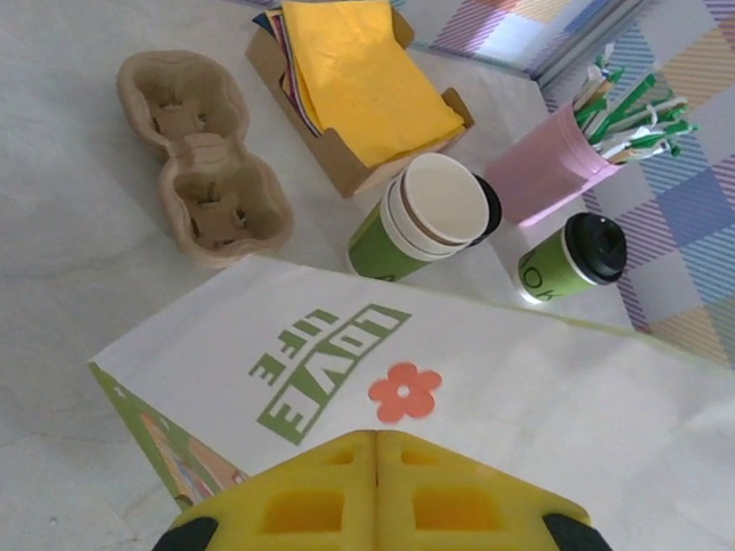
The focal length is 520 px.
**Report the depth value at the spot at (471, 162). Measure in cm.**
72.4 centimeters or so.

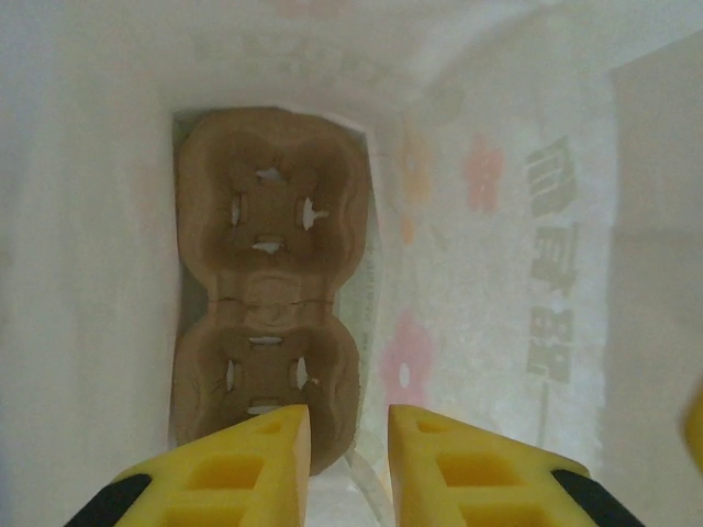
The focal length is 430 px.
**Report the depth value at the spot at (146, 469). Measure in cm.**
6.5 centimeters or so.

